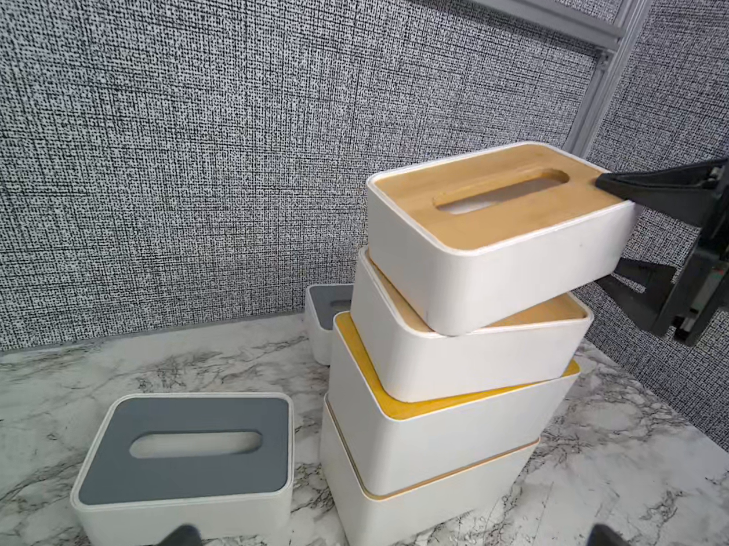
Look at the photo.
Find the distance between the bamboo-lidded white tissue box seen at 494,228 and the camera. (in inches) A rough figure will do.

9

For a two-finger grasp, how wide is the bamboo-lidded white tissue box seen at 494,228, in inches? A rough figure will do.

7

